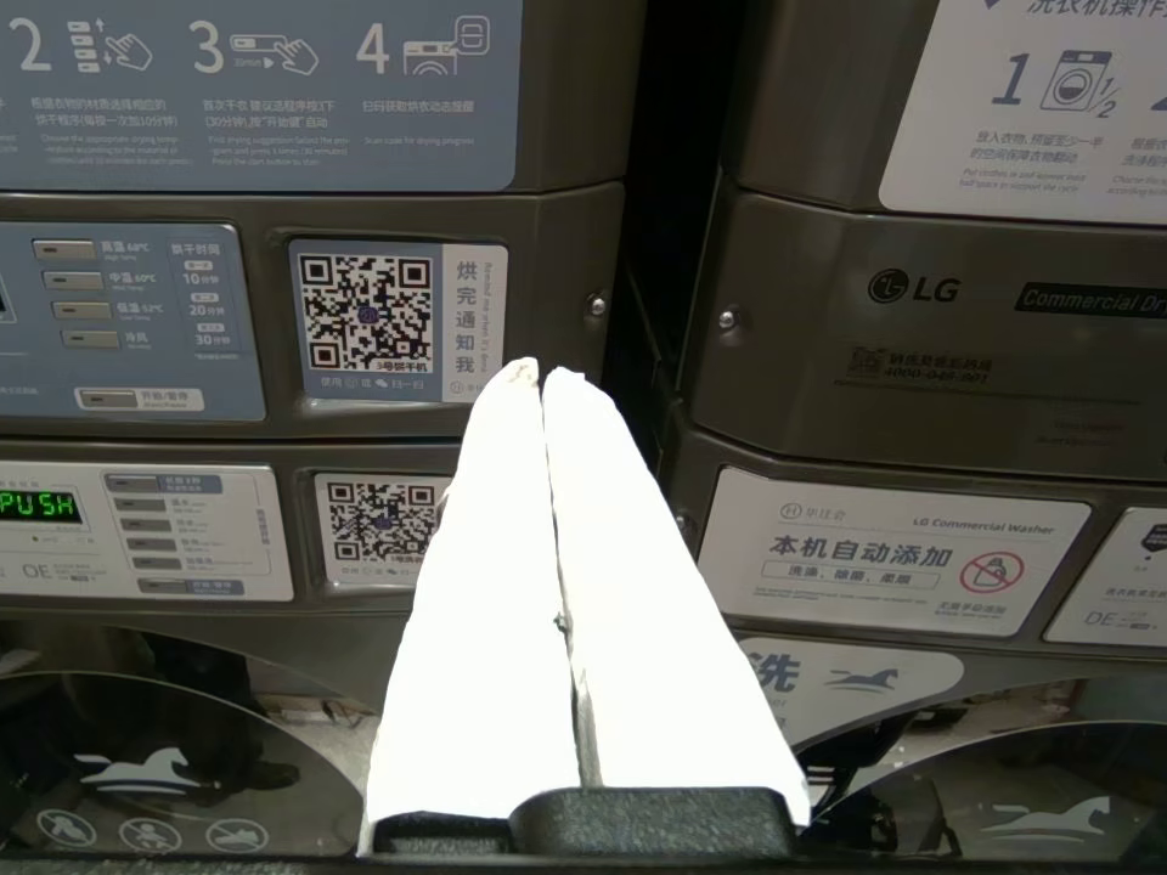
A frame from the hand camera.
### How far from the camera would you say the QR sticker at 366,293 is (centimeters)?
Its depth is about 37.7 centimeters.

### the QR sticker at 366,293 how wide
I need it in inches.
Best guess: 2.5 inches.

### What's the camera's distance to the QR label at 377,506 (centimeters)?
45.6 centimeters.

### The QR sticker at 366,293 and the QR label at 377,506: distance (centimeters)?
Straight line: 13.3 centimeters.

